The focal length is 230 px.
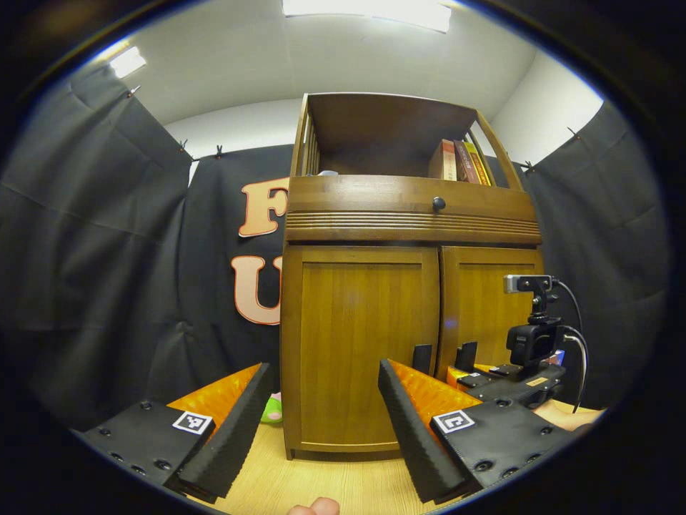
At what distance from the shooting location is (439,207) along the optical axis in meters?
0.406

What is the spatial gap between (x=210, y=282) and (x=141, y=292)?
1.155 ft

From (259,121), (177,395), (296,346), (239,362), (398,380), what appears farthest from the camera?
(259,121)

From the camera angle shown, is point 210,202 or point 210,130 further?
point 210,130

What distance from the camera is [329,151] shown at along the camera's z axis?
35.29 inches

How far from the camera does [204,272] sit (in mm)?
935

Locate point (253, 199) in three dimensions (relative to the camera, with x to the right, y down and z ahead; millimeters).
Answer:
(-423, -320, 1000)

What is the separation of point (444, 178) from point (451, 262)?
36.7 cm

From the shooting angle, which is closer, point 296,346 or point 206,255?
point 296,346

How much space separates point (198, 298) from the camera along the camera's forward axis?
2.921 ft

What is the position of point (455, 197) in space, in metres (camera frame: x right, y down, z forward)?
(0.238, -0.141, 0.425)

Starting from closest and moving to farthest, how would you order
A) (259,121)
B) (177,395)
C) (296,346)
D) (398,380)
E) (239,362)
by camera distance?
(398,380) < (296,346) < (177,395) < (239,362) < (259,121)

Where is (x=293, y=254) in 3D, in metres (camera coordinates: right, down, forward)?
(-0.089, -0.005, 0.403)

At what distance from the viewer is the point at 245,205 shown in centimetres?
99.7

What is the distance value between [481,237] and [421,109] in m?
0.589

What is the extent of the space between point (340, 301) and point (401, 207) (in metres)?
0.230

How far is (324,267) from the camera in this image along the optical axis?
0.400 metres

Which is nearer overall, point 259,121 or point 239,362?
point 239,362

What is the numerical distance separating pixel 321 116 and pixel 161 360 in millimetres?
1287

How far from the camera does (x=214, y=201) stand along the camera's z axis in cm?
102.0

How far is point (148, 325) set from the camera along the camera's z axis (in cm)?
63.8

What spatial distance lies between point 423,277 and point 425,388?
0.310 meters

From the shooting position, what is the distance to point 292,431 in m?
0.332
